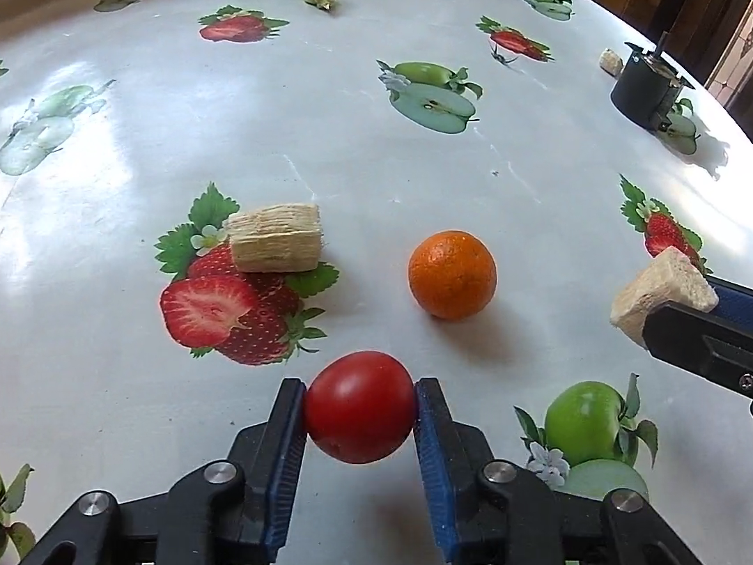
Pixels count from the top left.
**In this image, is the red tomato narrower than 7 centimetres? Return a boolean.**
true

**please estimate depth for the red tomato
Report lengths in cm. Use a full sentence.**
The red tomato has a depth from the camera of 10.5 centimetres.

